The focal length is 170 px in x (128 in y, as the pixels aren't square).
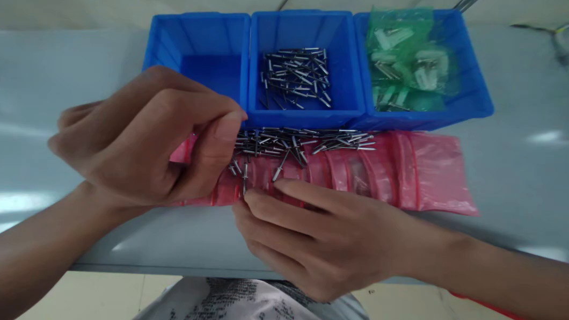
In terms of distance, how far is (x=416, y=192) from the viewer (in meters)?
0.174

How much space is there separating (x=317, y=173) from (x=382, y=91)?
119 millimetres

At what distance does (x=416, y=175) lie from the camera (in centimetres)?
18.0

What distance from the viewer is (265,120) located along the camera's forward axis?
0.584ft

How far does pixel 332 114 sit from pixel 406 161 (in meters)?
0.095

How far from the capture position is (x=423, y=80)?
0.166 metres

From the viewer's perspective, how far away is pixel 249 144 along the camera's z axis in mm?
171

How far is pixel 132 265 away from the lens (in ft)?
0.471

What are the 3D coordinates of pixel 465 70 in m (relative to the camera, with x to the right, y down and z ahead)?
(0.152, -0.102, 0.176)

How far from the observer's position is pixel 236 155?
167 millimetres

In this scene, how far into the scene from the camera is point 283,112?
14.4 cm

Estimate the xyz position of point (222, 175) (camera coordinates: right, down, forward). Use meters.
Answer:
(-0.059, 0.019, 0.152)

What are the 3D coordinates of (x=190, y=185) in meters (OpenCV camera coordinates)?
(-0.052, 0.018, 0.085)

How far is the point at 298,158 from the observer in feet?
0.570
